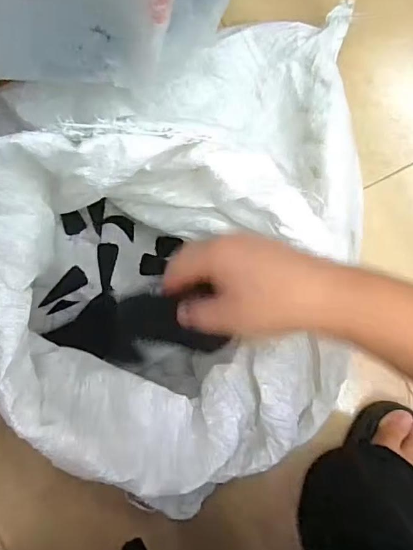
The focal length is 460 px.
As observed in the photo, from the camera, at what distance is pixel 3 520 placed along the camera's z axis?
532mm

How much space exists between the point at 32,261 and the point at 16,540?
0.375 m

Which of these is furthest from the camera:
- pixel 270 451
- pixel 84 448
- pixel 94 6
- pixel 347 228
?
pixel 347 228

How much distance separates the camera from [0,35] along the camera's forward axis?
0.290 metres

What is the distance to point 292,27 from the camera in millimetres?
476

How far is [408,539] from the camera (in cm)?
50.2

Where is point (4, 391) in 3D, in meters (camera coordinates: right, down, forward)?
(-0.139, 0.079, 0.311)

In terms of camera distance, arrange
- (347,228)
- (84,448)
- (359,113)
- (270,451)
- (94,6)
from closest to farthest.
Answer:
(94,6)
(84,448)
(270,451)
(347,228)
(359,113)

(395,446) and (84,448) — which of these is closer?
(84,448)

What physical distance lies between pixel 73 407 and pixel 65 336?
15.8cm

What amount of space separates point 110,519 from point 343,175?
1.533ft

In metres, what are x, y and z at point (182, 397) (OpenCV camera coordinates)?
(-0.021, 0.100, 0.390)

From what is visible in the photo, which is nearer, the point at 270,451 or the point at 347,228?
the point at 270,451

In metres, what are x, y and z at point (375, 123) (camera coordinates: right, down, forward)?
(0.201, -0.184, 0.560)

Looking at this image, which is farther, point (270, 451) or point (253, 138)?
point (253, 138)

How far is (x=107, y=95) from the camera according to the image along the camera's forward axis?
0.483m

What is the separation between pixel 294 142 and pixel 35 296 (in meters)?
0.334

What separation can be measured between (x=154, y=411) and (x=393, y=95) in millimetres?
451

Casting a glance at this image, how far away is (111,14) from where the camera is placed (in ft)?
1.050

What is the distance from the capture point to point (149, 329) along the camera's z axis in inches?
20.71

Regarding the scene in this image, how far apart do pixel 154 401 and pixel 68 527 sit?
0.907ft

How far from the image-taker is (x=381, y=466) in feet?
1.733

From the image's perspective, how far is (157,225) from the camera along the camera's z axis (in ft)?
1.438
